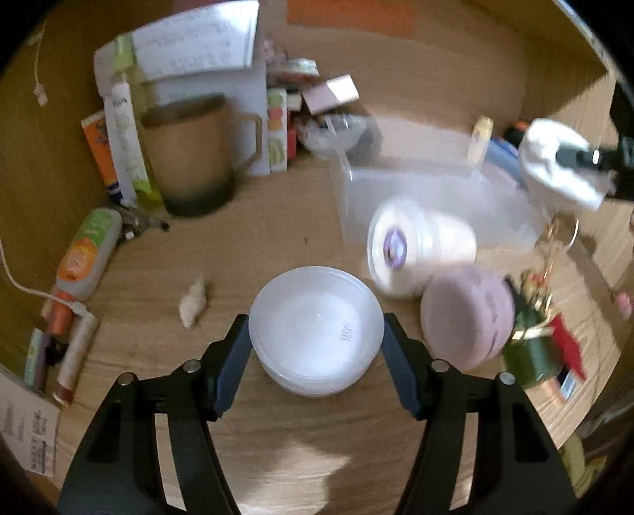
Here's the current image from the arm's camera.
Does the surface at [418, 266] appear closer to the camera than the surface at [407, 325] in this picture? Yes
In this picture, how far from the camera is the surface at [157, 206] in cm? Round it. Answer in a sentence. The range from the camera to the surface at [157, 206] is 24 cm.
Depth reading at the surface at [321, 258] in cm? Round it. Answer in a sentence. The photo places the surface at [321, 258] at a depth of 20 cm.
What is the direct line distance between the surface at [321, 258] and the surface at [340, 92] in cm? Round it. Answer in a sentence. The 3D distance between the surface at [321, 258] and the surface at [340, 92] comes to 24 cm.
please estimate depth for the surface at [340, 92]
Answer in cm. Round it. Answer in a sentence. The estimated depth of the surface at [340, 92] from the camera is 27 cm.
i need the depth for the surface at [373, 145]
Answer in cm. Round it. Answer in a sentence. The camera is separated from the surface at [373, 145] by 29 cm.
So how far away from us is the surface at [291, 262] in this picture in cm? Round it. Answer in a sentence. The surface at [291, 262] sits 20 cm from the camera.
